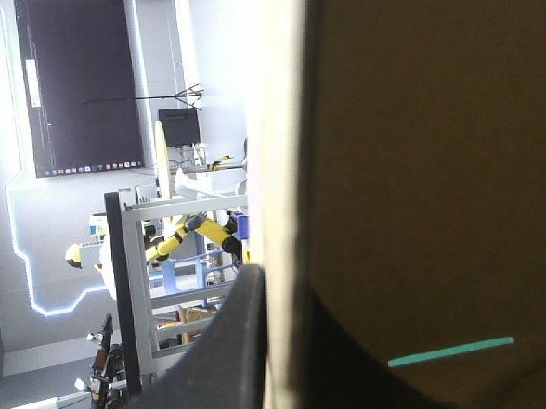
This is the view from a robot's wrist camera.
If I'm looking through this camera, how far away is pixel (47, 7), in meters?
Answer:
4.783 meters
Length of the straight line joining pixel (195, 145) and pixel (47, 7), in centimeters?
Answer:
212.7 centimeters
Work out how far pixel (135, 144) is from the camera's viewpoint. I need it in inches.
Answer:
198.0 inches
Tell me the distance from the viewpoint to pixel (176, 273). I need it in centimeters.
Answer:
421.9 centimeters
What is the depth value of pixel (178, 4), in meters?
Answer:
5.005 meters
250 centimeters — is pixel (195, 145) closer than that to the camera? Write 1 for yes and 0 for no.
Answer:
0
